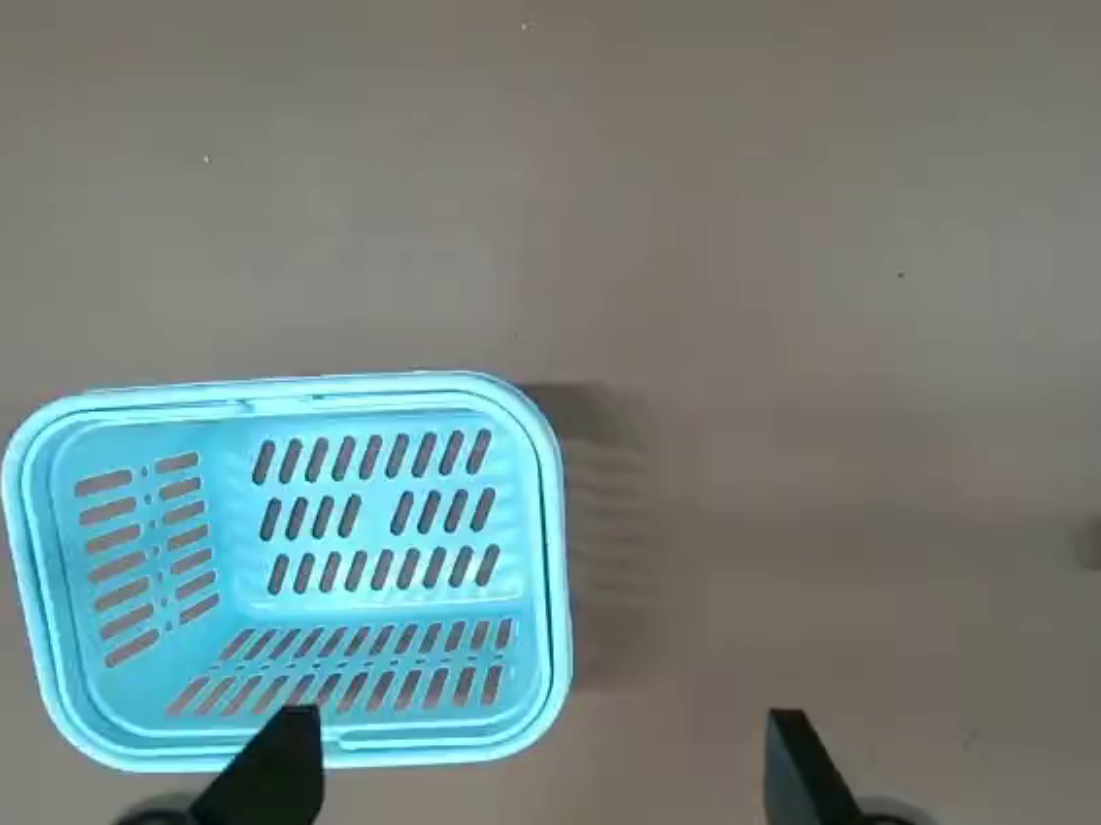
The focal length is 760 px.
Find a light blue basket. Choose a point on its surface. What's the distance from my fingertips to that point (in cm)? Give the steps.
Where the fingertips would meet: pixel (548, 721), depth ≈ 15.6 cm
Light blue basket: pixel (294, 552), depth ≈ 61.9 cm
Forward = object depth − fingertip depth = 61.9 − 15.6 = 46.3 cm
Right of the fingertips ≈ -23.4 cm
Down from the fingertips ≈ 1.2 cm
Distance = √(forward² + right² + down²) = √(46.3² + (-23.4)² + 1.2²) = 51.9 cm
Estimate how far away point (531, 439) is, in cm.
42.2
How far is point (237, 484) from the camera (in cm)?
60.5
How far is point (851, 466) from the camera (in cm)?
60.2
